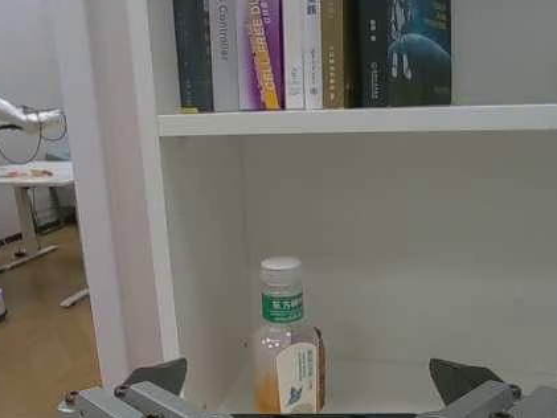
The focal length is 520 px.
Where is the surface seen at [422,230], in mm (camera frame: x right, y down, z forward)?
(183, 28, 660)

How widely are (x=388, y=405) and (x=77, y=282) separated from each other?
10.504ft

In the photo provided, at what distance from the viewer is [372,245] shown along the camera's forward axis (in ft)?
2.23

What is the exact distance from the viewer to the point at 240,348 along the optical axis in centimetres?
69.0

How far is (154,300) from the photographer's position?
2.539ft

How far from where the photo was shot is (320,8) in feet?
1.48

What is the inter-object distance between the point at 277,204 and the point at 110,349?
36.5 cm

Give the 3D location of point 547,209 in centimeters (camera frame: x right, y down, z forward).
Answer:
(32.2, 0.1, 61.9)

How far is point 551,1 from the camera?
57.7 cm

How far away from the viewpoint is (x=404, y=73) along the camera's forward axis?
1.606 ft

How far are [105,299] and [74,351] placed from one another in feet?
6.18

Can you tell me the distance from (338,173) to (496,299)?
258 mm

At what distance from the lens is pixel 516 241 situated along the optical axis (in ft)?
2.08

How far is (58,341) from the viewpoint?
2.56 metres

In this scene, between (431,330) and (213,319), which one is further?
(431,330)

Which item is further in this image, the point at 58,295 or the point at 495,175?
the point at 58,295

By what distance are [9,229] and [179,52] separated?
4.60 m

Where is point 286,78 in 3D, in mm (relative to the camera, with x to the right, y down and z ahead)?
(7, -120, 491)

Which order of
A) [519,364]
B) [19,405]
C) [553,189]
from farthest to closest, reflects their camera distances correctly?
[19,405] → [519,364] → [553,189]

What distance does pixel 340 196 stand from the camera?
0.68 meters

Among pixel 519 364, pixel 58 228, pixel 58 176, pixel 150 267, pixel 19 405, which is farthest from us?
pixel 58 228

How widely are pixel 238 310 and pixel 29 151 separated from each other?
426.1 centimetres

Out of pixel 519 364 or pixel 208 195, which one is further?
pixel 519 364
